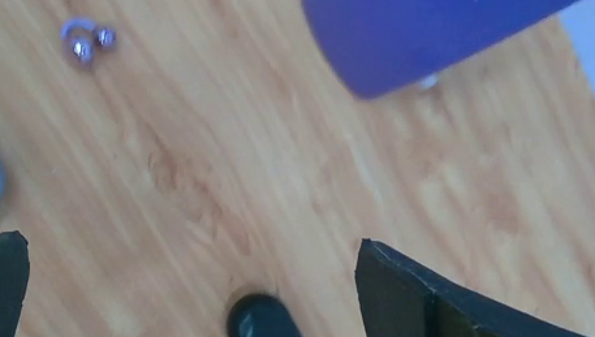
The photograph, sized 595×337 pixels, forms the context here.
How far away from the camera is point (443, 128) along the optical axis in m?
0.413

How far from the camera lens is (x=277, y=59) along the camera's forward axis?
0.348 metres

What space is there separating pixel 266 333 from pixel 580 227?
29.7 centimetres

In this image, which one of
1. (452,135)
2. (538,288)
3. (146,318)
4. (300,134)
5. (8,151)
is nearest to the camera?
(8,151)

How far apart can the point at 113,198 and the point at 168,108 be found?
0.195ft

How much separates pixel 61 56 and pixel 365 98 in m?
0.190

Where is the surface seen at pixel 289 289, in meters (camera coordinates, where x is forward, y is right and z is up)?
(0.344, -0.006, -0.074)

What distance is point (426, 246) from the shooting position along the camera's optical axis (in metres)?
0.400

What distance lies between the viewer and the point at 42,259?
0.888 feet

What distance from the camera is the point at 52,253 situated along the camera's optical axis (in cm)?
27.3

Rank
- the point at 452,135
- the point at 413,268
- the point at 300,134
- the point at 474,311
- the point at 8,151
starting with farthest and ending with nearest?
the point at 452,135 > the point at 300,134 > the point at 8,151 > the point at 413,268 > the point at 474,311

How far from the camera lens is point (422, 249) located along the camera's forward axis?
0.399 meters

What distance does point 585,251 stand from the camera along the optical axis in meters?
0.482

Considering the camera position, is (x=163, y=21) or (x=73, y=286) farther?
(x=163, y=21)

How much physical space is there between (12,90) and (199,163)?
0.109m

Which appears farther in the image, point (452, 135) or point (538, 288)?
point (538, 288)

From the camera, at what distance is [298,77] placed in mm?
355

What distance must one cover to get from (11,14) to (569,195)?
1.398 ft

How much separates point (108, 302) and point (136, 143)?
0.088 meters

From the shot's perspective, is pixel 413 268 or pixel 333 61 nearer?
pixel 413 268

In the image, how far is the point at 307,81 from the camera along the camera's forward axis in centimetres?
35.8

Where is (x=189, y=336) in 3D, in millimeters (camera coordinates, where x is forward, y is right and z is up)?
(309, -62, -95)

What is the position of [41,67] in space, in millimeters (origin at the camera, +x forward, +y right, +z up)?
(276, -133, 53)
